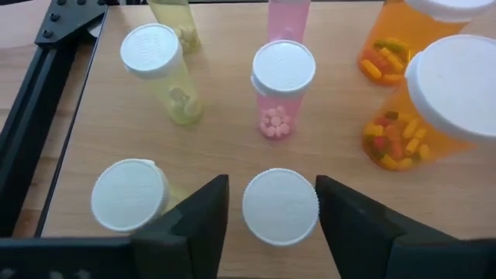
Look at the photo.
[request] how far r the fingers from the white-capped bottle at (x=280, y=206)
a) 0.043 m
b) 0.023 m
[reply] b
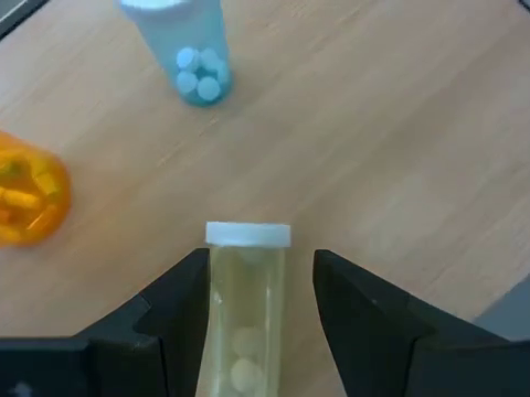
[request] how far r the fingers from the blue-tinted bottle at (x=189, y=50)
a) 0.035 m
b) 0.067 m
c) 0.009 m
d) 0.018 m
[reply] b
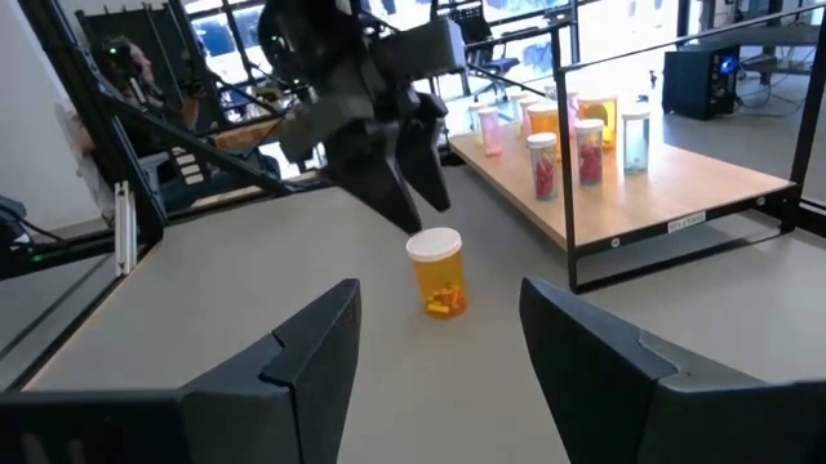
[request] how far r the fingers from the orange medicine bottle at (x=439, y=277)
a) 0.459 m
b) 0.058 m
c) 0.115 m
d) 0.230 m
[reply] d
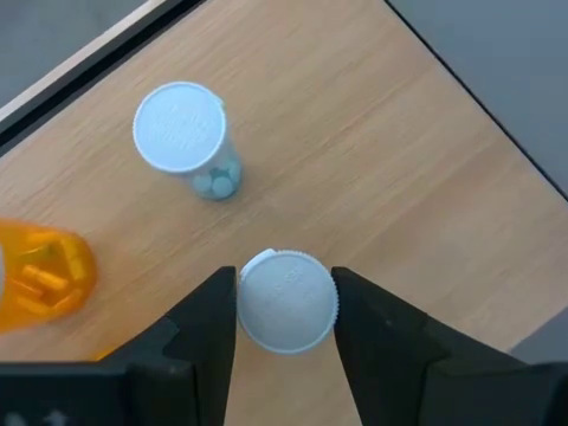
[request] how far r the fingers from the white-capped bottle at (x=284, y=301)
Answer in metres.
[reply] 0.012 m
